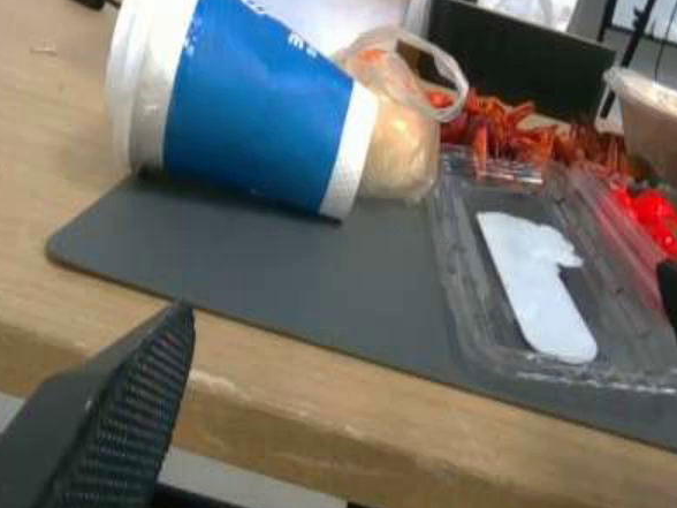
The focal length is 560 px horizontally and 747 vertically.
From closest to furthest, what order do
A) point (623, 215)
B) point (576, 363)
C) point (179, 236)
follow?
point (576, 363)
point (179, 236)
point (623, 215)

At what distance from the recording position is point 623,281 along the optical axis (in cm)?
29.2

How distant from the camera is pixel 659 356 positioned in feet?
0.80

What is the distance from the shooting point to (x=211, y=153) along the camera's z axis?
0.28 m

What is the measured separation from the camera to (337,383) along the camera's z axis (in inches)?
8.04

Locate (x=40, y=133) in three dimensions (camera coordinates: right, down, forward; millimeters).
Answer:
(-161, -49, 316)

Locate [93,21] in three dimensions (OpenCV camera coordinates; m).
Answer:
(-0.223, -0.160, 0.531)

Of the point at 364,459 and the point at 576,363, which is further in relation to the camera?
the point at 576,363

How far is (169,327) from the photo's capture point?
0.352 ft

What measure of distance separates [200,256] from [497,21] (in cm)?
50.5

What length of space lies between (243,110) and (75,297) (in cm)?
9.8

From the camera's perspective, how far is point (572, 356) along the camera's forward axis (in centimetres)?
24.5

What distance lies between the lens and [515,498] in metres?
0.18

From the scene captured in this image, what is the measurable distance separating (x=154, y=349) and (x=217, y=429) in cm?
9.8

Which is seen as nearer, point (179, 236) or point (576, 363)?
point (576, 363)

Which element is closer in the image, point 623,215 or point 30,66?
point 623,215

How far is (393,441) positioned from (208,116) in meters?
0.15

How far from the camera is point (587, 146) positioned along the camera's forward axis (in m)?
0.44

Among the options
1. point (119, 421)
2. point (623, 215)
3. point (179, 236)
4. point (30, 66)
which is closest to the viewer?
point (119, 421)

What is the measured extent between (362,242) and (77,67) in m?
0.25

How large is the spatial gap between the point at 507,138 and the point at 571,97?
0.29 metres

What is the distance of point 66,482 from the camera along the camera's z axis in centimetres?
7.6

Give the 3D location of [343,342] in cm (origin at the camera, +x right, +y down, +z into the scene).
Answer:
(0.3, 2.6, 22.1)
